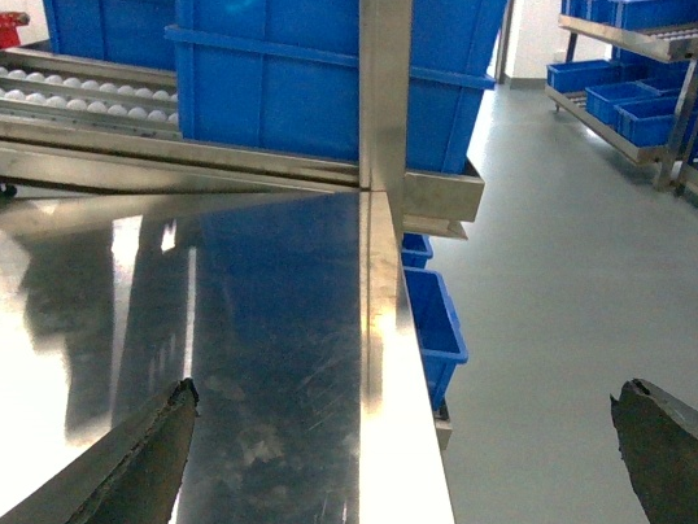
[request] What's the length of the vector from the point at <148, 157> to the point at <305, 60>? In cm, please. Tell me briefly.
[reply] Straight line: 27.3 centimetres.
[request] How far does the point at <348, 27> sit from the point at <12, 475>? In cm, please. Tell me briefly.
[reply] Looks like 65.0 centimetres.
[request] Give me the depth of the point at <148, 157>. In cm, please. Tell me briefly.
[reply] 77.8 centimetres, roughly.
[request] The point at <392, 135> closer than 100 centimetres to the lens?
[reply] Yes
